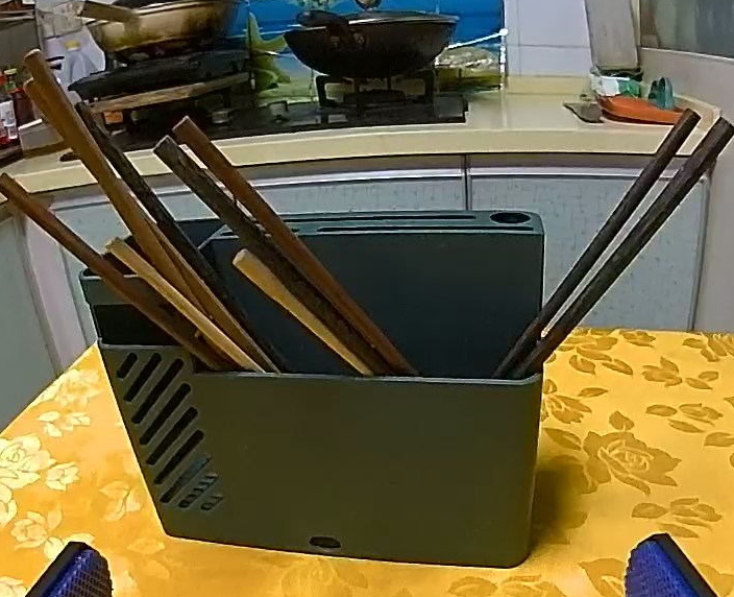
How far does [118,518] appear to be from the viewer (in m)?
0.359

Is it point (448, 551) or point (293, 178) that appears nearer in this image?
point (448, 551)

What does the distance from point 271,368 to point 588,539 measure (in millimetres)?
191

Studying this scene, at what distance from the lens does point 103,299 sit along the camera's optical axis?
280mm

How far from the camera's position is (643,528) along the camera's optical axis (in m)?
0.314

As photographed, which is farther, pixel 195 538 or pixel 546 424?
pixel 546 424

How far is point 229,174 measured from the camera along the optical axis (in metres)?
0.224

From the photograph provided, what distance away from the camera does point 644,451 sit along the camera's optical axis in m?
0.377

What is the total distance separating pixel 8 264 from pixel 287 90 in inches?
30.23

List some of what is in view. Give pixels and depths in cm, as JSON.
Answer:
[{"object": "nearby utensil holder", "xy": [352, 457], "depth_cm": 29.0}]

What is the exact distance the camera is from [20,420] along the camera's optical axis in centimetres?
47.4

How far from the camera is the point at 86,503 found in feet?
1.223

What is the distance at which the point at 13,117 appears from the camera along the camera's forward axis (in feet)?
4.276

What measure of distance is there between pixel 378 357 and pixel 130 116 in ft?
3.777

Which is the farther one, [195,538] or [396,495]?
[195,538]

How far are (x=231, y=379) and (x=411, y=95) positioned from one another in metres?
1.052

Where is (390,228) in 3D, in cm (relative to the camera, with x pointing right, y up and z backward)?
(1.1, 3.2, -29.2)

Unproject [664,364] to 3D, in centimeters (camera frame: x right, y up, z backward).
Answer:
(23.8, -4.8, -47.3)
